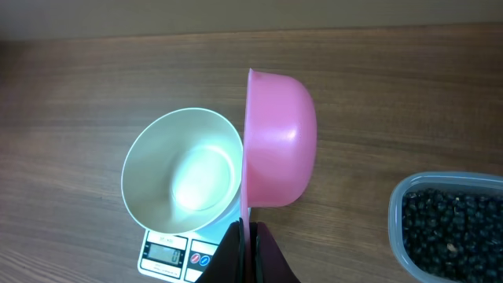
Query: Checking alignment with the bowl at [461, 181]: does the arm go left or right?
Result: right
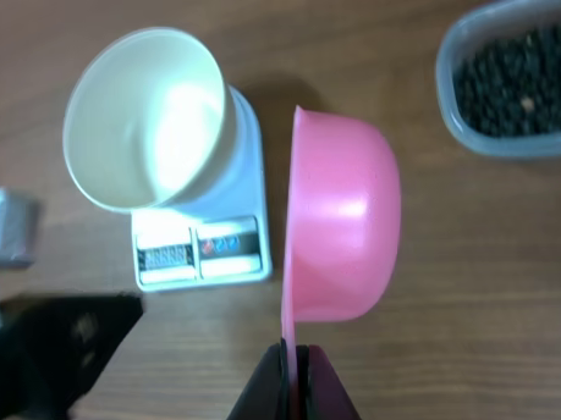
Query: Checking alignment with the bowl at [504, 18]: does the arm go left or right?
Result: right
